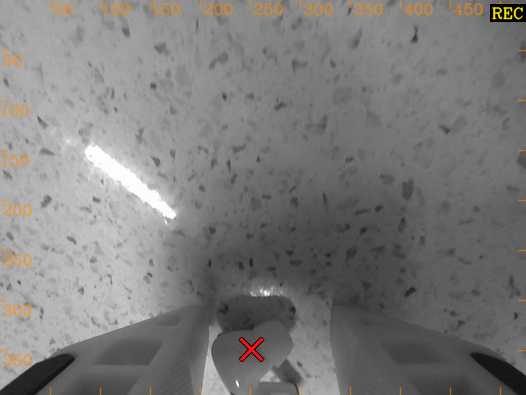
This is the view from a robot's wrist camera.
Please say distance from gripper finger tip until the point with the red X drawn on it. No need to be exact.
It measures 1 centimetre.

